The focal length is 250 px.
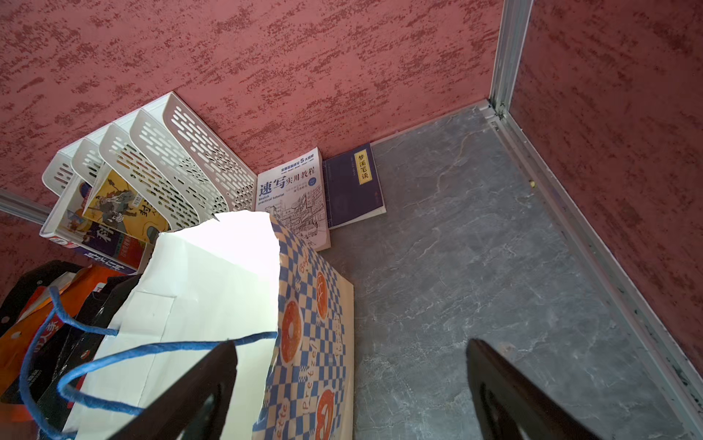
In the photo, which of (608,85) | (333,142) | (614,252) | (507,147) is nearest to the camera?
(608,85)

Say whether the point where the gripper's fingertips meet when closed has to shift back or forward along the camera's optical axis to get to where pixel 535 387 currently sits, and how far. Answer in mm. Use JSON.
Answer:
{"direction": "back", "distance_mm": 26}

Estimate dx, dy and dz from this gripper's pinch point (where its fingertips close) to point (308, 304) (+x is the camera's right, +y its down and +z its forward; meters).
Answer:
(-0.040, 0.035, 0.159)

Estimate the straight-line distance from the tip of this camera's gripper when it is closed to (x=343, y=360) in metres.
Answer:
0.284

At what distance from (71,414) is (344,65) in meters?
0.579

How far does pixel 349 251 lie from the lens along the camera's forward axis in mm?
501

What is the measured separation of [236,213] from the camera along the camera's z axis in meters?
0.256

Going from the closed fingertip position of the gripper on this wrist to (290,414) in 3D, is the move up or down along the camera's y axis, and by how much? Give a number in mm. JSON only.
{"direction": "down", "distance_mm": 101}

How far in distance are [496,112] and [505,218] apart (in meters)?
0.267

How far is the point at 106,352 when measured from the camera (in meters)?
0.257

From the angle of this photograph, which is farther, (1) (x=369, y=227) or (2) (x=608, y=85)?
(1) (x=369, y=227)

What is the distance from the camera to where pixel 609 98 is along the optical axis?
1.070ft

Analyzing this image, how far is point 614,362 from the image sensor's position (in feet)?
1.018

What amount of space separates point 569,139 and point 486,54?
0.224 m

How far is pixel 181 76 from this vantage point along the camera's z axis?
46.1cm

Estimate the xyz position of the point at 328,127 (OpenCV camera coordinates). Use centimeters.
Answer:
(-4.4, -19.8, 59.6)

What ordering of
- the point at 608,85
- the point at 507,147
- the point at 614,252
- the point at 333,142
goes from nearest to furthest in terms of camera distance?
the point at 608,85 → the point at 614,252 → the point at 507,147 → the point at 333,142

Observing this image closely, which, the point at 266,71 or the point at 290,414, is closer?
the point at 290,414

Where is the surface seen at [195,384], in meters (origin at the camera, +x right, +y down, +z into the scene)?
(-0.045, 0.047, 0.073)

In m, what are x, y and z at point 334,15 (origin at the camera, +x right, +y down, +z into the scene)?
(-0.022, -0.317, 0.419)

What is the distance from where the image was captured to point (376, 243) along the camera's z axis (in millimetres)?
489

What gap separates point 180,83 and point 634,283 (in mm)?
829

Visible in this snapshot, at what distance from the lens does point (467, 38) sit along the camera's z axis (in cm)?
47.3

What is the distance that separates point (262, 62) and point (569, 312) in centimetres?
62.6

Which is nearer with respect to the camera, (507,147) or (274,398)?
(274,398)

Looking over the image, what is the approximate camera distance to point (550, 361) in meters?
0.331

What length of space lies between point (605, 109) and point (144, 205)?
84.6 cm
